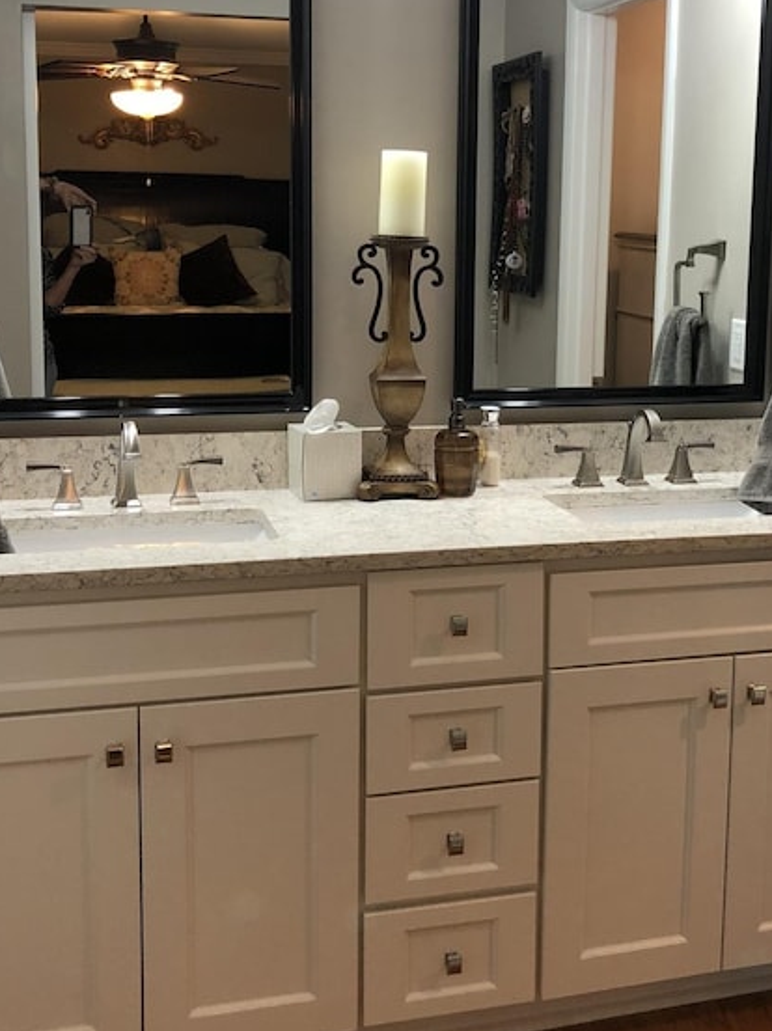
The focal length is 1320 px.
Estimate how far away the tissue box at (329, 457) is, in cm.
245.1
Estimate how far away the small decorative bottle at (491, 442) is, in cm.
260.9
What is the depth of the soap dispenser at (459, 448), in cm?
250.2
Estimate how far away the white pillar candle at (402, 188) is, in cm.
243.4
